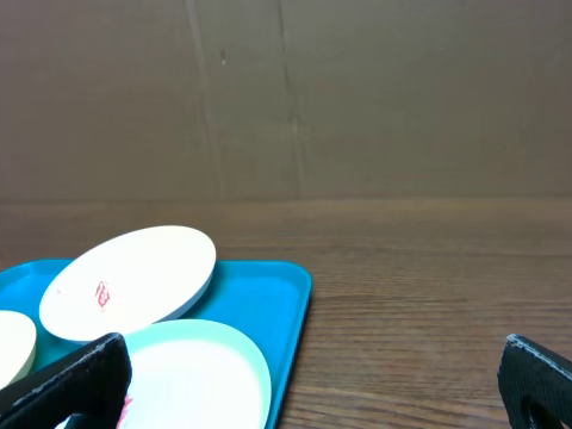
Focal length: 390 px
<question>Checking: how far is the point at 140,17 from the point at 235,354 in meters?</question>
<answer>It's about 0.535 m.</answer>
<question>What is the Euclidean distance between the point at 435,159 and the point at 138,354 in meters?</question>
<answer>~0.467 m</answer>
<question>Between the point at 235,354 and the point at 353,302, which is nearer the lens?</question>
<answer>It looks like the point at 235,354 is nearer.</answer>
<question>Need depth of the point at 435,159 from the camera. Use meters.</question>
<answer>Looks like 0.570 m.</answer>
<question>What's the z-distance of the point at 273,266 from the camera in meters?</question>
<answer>Estimated at 0.447 m.</answer>
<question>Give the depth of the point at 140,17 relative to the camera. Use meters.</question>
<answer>Around 0.607 m.</answer>
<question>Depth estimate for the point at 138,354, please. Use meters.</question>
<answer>Estimated at 0.356 m.</answer>
